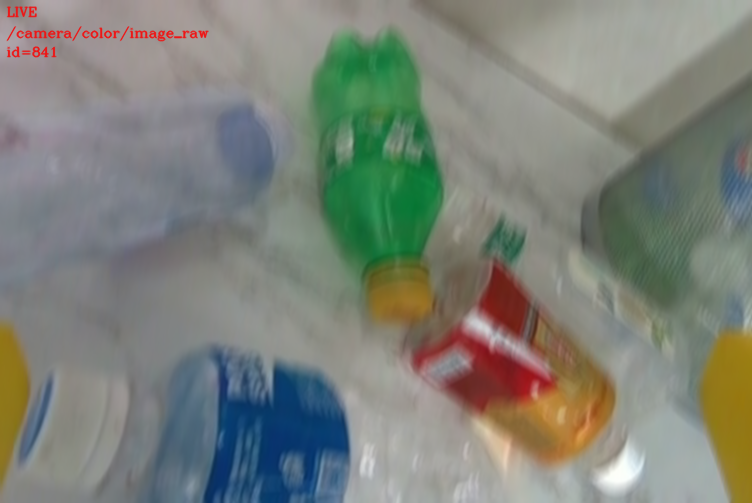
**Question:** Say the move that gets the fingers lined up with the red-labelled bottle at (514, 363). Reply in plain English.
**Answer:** 6.7 cm to the right and 15.8 cm down should do it.

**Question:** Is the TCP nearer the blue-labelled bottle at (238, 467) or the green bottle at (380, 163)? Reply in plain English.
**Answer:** I'd say the blue-labelled bottle.

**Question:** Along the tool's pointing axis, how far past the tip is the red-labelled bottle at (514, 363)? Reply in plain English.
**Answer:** About 14.9 cm along the axis.

